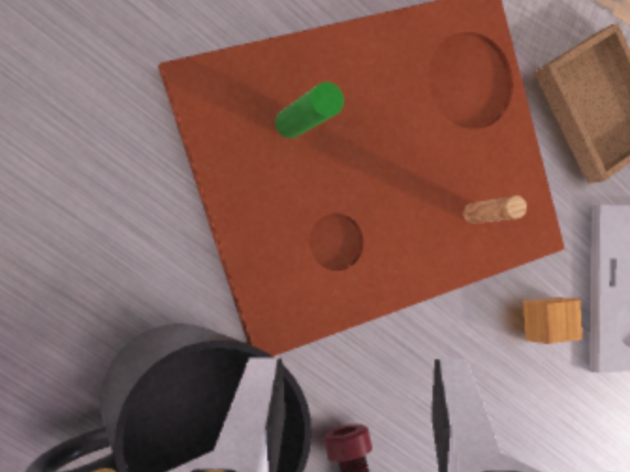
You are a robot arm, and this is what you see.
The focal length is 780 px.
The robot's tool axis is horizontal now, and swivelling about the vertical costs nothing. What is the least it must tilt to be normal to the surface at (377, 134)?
roughly 90°
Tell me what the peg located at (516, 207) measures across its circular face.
roughly 0.5 inches
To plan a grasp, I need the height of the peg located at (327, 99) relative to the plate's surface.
roughly 2.4 inches
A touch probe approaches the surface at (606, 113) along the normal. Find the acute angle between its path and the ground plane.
roughly 90°
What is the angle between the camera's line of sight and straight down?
roughly 18°
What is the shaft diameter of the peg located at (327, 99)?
roughly 0.6 inches
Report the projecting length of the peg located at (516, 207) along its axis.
roughly 1.8 inches
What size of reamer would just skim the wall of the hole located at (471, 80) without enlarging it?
roughly 2.1 inches
